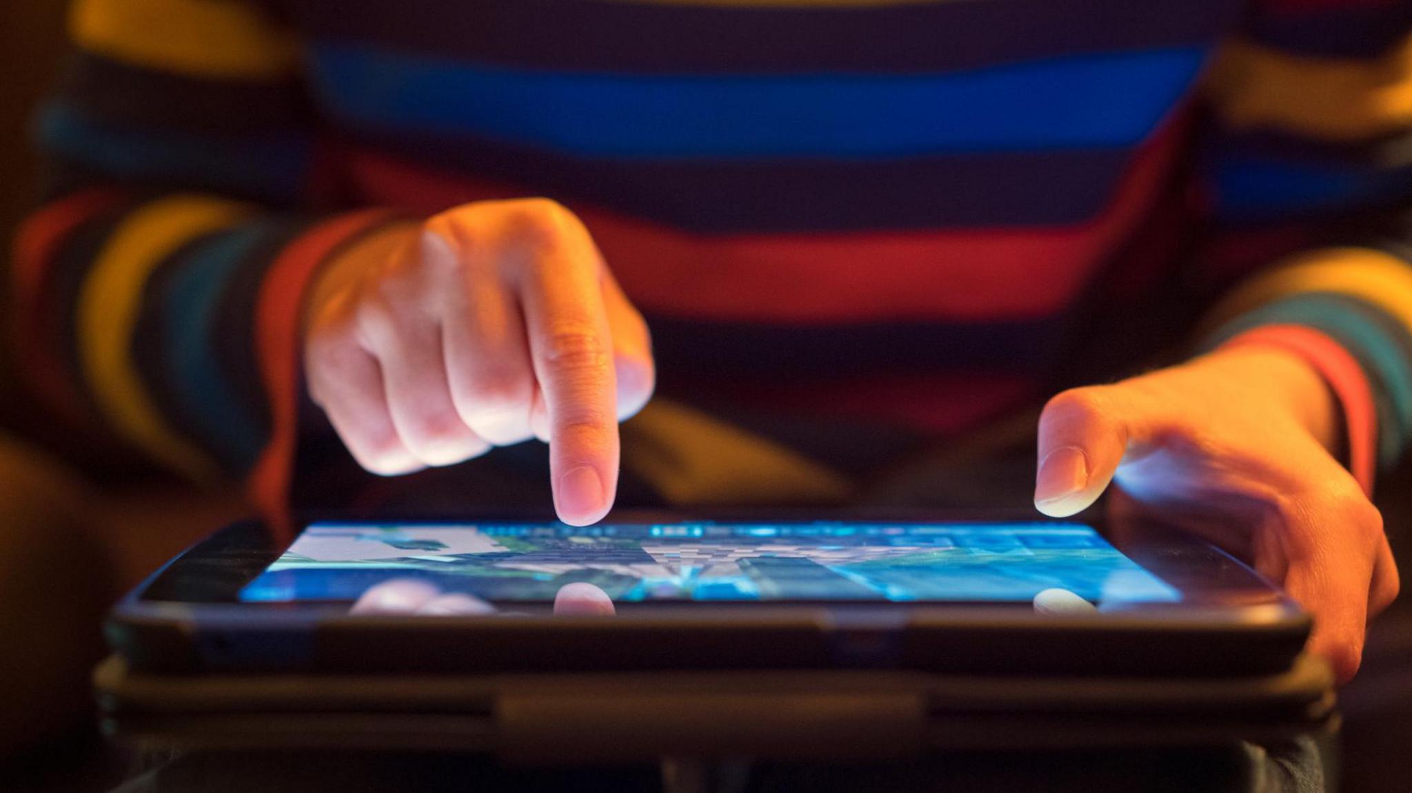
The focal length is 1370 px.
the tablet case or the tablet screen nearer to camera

The tablet case.

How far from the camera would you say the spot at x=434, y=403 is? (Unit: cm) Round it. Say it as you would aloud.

Thirty-six centimetres.

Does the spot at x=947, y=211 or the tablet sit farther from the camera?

The spot at x=947, y=211.

